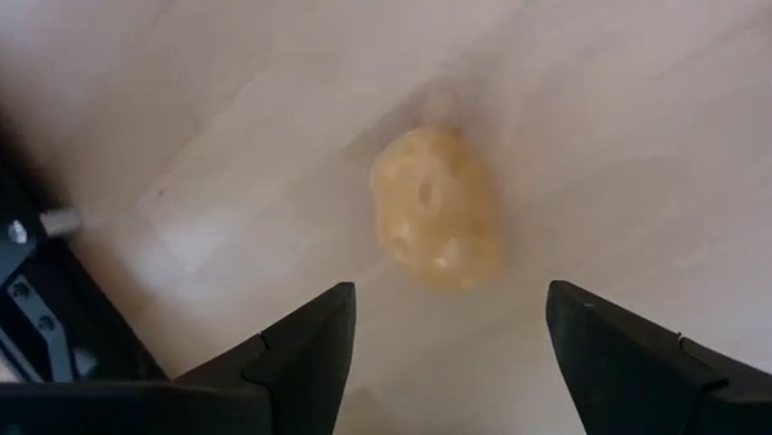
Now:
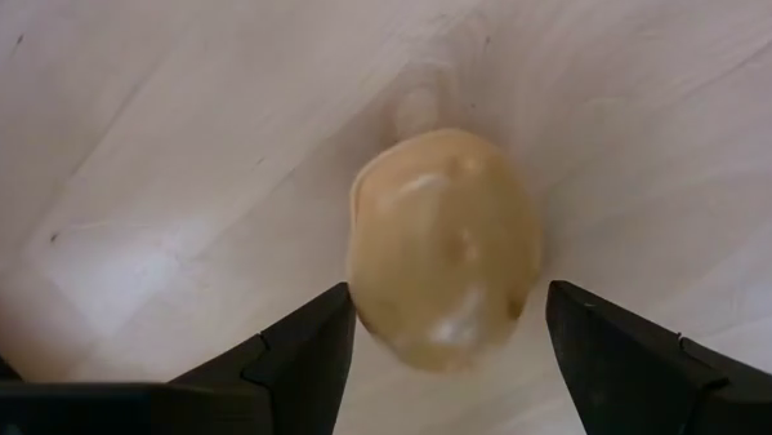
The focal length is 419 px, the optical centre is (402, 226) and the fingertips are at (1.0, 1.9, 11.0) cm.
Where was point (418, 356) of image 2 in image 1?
[426, 276]
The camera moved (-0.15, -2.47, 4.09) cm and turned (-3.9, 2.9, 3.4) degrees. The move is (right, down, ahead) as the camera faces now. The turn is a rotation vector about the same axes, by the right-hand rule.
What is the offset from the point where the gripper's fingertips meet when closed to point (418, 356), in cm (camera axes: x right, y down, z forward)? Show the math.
In image 1: (426, 276)
Lens distortion: small
With the camera's turn undone = (426, 276) rotated by (3.9, -2.9, -3.4) degrees = (407, 246)
Parallax in y = 246 - 356 = -110 px
Pixels from centre = 246 - 226 = 20 px
Depth = (focal length · move down - pixels from centre · move ahead) / parallax = (419 · (-2.47) - 20 · 4.09) / (-110) = (-1034.93 - 81.8) / (-110) = -1116.73 / (-110) = 10.2 cm
Right of the camera = (x - centre x) · depth / focal length = (418 - 402) · 10.2 / 419 = 0.4 cm
Down from the camera = (y - centre y) · depth / focal length = (356 - 226) · 10.2 / 419 = 3.2 cm
From the fingertips = (right, down, depth) - fingertips = (0.4, 3.2, 10.2) - (1.0, 1.9, 11.0) = (-0.6, 1.3, -0.8) cm
Between the fingers? yes
